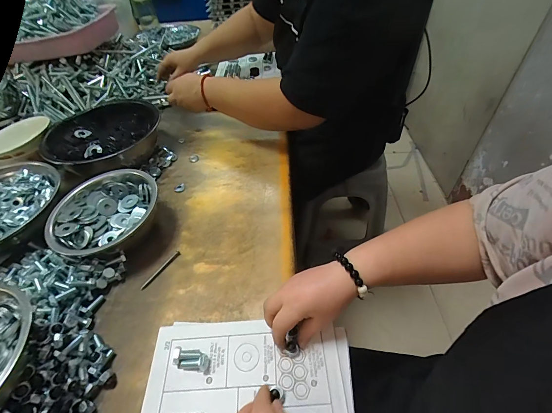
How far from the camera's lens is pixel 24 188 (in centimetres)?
54.6

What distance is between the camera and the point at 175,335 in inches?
14.63

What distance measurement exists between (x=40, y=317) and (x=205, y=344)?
0.702 feet

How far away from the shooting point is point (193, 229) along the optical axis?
0.510 meters

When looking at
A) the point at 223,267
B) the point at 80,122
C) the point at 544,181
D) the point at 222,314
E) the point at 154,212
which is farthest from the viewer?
the point at 80,122

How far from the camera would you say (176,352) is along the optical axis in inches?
13.52

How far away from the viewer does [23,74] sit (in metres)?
0.807

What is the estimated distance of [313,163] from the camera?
86.8cm

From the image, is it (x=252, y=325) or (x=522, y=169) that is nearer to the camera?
(x=252, y=325)

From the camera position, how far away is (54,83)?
783mm

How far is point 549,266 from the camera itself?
185 millimetres

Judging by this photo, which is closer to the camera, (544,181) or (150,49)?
(544,181)

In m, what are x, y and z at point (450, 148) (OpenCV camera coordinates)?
(0.927, -0.311, 1.566)

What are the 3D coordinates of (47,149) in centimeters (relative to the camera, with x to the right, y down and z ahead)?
(-46.1, -11.5, 58.0)

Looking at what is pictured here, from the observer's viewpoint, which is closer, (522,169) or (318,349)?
(318,349)

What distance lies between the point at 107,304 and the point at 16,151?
42.8 cm

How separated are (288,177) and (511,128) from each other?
3.276ft

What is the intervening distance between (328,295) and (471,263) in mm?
159

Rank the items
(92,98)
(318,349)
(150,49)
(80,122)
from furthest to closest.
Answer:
(150,49) → (92,98) → (80,122) → (318,349)

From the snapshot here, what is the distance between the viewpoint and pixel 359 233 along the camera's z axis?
4.557 feet

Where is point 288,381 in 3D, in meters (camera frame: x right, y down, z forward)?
(0.014, 0.198, 0.329)

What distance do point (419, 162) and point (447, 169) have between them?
16.7 cm

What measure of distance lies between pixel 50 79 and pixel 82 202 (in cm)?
53.3
